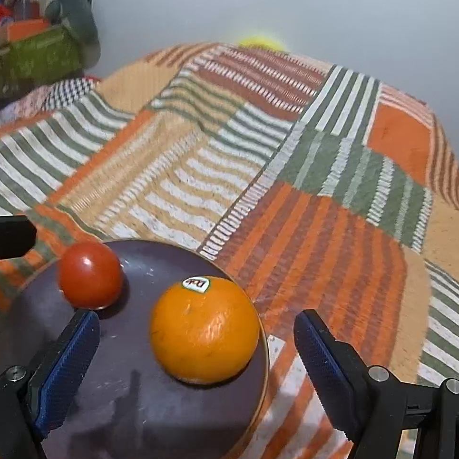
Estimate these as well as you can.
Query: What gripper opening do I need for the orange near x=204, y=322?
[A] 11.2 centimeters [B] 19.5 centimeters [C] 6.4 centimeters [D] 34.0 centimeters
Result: C
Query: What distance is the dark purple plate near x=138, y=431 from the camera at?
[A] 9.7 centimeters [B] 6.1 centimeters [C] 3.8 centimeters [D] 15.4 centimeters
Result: D
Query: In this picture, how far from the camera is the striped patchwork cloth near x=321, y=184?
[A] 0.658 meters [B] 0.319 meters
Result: B
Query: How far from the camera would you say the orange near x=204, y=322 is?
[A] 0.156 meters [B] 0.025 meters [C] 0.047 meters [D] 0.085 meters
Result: A
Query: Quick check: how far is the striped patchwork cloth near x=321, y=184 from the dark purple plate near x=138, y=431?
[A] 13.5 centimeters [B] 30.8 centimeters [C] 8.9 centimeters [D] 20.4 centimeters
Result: B
